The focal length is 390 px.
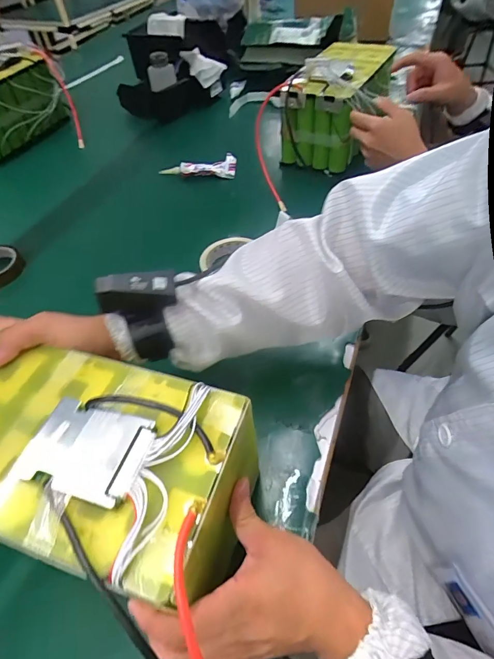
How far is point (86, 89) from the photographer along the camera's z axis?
3.842ft

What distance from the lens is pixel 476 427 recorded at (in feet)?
0.991

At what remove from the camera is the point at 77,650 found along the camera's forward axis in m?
0.349

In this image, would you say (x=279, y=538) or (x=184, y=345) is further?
(x=184, y=345)

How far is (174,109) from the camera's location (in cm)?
99.1

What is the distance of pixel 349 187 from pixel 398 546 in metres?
0.440

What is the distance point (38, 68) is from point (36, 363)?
837 mm

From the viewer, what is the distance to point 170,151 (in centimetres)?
104.9

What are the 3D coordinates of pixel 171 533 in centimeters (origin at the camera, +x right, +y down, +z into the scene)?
(-4.7, 12.7, 24.7)

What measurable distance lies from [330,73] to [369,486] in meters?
0.685

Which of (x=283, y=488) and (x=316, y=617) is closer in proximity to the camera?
(x=316, y=617)

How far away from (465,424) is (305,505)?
168 mm

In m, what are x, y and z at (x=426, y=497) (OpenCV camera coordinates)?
(0.179, 0.167, 0.393)

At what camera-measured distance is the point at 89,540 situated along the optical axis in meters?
0.245

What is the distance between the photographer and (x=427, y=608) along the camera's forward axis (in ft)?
1.446

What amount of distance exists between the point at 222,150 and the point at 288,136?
445 mm

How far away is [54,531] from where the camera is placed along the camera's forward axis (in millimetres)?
244

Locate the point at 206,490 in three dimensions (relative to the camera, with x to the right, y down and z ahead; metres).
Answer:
(-0.027, 0.106, 0.261)

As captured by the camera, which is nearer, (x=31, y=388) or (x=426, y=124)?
(x=31, y=388)

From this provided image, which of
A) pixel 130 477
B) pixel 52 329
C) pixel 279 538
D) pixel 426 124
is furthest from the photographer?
pixel 426 124

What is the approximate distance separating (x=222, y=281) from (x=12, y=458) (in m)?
0.219

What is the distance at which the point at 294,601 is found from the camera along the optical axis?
0.873ft

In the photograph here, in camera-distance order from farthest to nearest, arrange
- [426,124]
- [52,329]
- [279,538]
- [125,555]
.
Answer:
[426,124] → [52,329] → [279,538] → [125,555]
